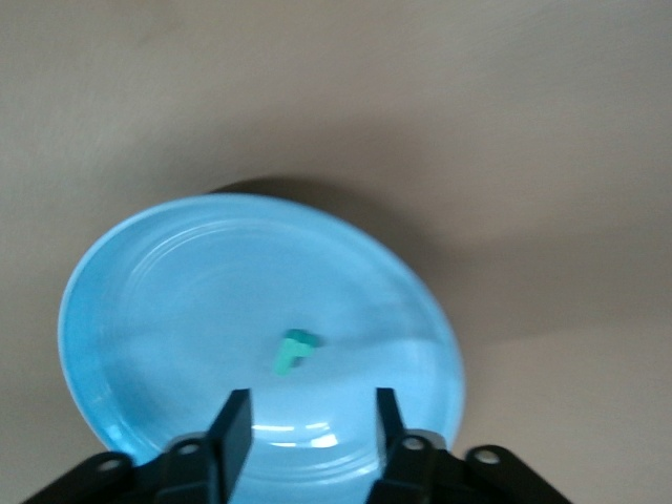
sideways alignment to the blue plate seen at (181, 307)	7cm to the left.
